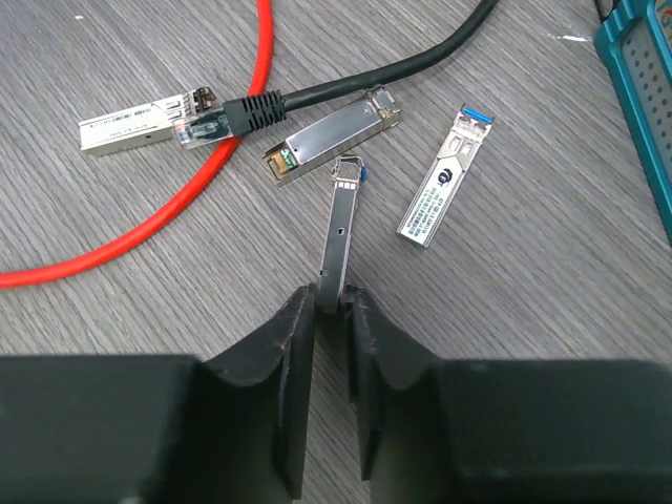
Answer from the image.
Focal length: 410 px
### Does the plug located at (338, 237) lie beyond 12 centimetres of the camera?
yes

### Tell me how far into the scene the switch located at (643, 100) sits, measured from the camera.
15.4 centimetres, roughly.

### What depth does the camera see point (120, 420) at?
3.1 centimetres, roughly.

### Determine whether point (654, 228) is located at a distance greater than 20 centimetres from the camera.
no

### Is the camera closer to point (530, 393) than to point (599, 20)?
yes

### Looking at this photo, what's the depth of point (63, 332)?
Approximately 15.4 centimetres.

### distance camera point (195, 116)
I'd estimate 15.3 centimetres.

